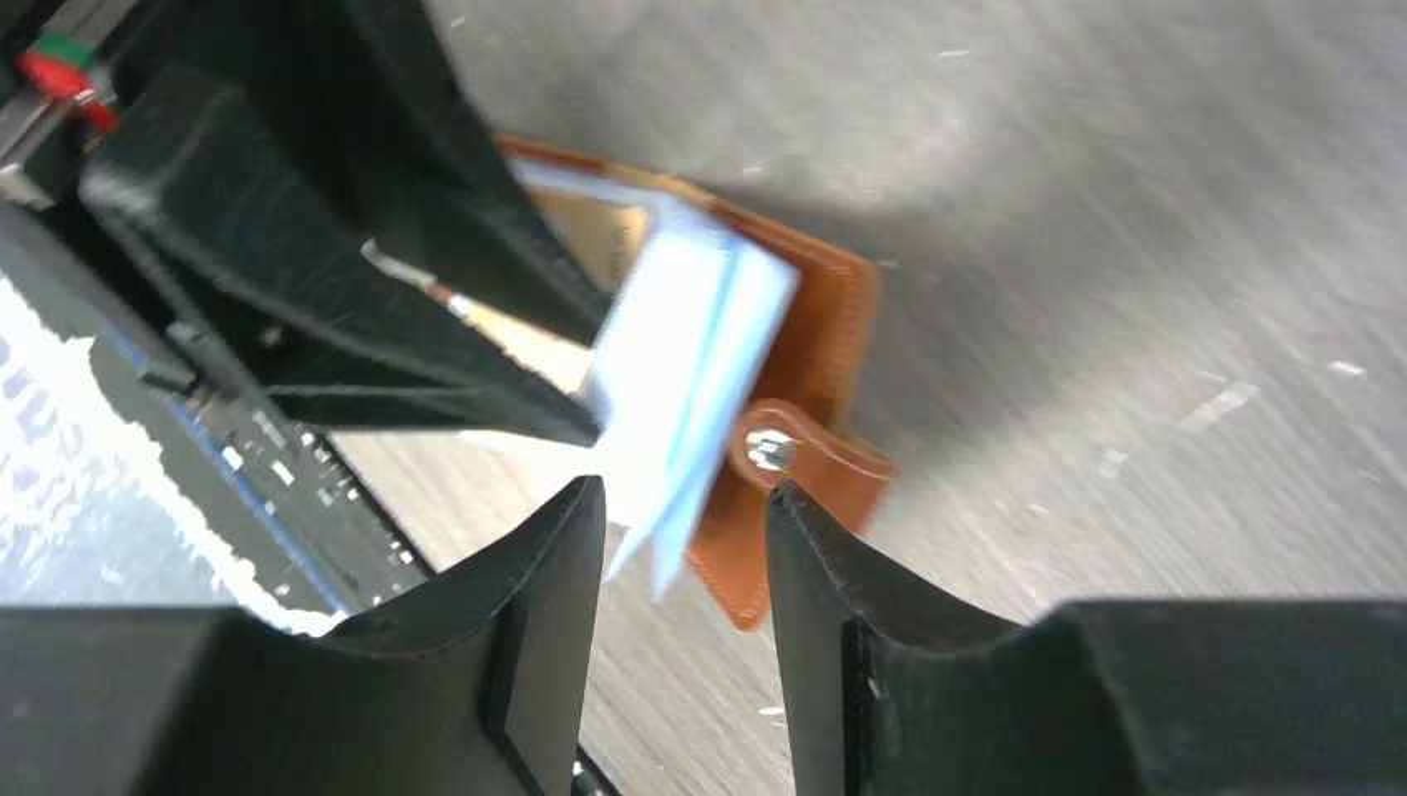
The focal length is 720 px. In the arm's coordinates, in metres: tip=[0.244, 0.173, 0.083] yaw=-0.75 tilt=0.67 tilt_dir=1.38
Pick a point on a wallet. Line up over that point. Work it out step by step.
Wallet: pixel (793, 443)
Where the gripper would land: (730, 444)
Gap right in the image ~ 0.017 m
Gap up in the image ~ 0.005 m
Image right, in the arm's axes = (cos(yaw), sin(yaw)) = (cos(-0.75), sin(-0.75)) = (0.732, -0.682)
Image up, in the arm's axes = (-sin(yaw), cos(yaw)) = (0.682, 0.732)
Move = gap right * image right + gap up * image up = 0.017 * (0.732, -0.682) + 0.005 * (0.682, 0.732) = (0.016, -0.008) m
Target = tip + move = (0.244, 0.173) + (0.016, -0.008) = (0.260, 0.165) m
Distance to move = sqrt(0.016**2 + (-0.008)**2) = 0.018 m
Lined up before moving (within 0.02 m)? 0.018 < 0.02, so yes
